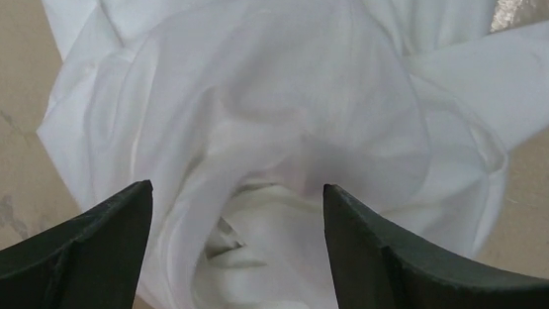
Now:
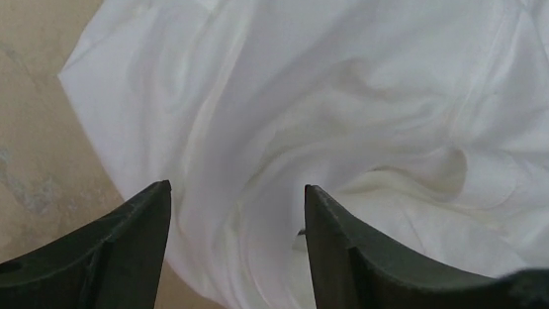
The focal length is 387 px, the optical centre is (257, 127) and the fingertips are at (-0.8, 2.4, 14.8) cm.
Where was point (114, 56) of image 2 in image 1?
[71, 111]
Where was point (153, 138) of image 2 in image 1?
[95, 174]
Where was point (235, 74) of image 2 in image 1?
[149, 114]
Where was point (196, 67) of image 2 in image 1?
[120, 112]
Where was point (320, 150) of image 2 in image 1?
[218, 170]
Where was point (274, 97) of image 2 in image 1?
[176, 129]
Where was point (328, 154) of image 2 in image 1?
[225, 174]
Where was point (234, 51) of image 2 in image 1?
[147, 95]
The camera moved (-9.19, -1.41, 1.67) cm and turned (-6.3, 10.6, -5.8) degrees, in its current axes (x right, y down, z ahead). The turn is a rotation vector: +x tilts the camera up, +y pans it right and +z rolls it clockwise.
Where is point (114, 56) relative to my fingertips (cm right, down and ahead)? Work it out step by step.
Same point in image 1: (71, 111)
Lens distortion: small
Without the rotation = (71, 111) rotated by (6.3, -10.6, 5.8) degrees = (-25, 38)
Disparity in x = -25 - 114 = -139 px
Pixels from centre = -25 - 257 = -282 px
Depth = (focal length * move right - pixels from centre * move ahead) / disparity = (387 * (-9.19) - (-282) * 1.67) / (-139) = (-3556.53 - (-470.94)) / (-139) = -3085.59 / (-139) = 22.2 cm
Right of the camera = (x - centre x) * depth / focal length = (114 - 257) * 22.2 / 387 = -8.2 cm
Down from the camera = (y - centre y) * depth / focal length = (56 - 127) * 22.2 / 387 = -4.1 cm
Offset = (right, down, depth) - fingertips = (-8.2, -4.1, 22.2) - (-0.8, 2.4, 14.8) = (-7.4, -6.5, 7.4) cm
Would closing now pinch that exact spot? no
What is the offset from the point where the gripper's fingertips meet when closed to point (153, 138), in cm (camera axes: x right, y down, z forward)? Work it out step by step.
Same point in image 1: (95, 174)
Lens distortion: small
Without the rotation = (95, 174) rotated by (6.3, -10.6, 5.8) degrees = (2, 112)
Disparity in x = 2 - 153 = -151 px
Pixels from centre = 2 - 257 = -255 px
Depth = (focal length * move right - pixels from centre * move ahead) / disparity = (387 * (-9.19) - (-255) * 1.67) / (-151) = (-3556.53 - (-425.85)) / (-151) = -3130.68 / (-151) = 20.7 cm
Right of the camera = (x - centre x) * depth / focal length = (153 - 257) * 20.7 / 387 = -5.6 cm
Down from the camera = (y - centre y) * depth / focal length = (138 - 127) * 20.7 / 387 = 0.6 cm
Offset = (right, down, depth) - fingertips = (-5.6, 0.6, 20.7) - (-0.8, 2.4, 14.8) = (-4.8, -1.8, 5.9) cm
Would closing now pinch that exact spot? no
